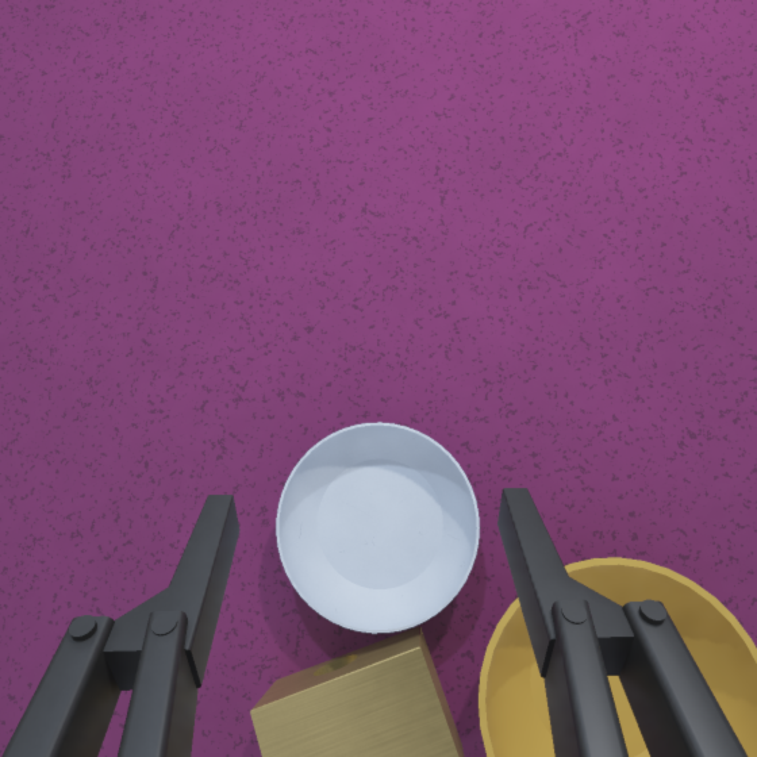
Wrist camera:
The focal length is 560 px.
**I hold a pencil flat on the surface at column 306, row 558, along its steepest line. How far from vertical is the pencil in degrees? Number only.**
48

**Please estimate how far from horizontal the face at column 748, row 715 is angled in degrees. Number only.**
66

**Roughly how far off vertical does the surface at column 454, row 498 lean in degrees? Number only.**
48

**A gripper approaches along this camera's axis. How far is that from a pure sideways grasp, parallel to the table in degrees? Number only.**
76

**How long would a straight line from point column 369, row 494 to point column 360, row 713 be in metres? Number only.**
0.099

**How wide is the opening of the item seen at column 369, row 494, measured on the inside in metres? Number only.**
0.095

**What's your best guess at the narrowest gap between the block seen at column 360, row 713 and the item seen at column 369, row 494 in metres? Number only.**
0.005

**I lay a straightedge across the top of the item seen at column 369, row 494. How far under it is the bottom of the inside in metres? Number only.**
0.020

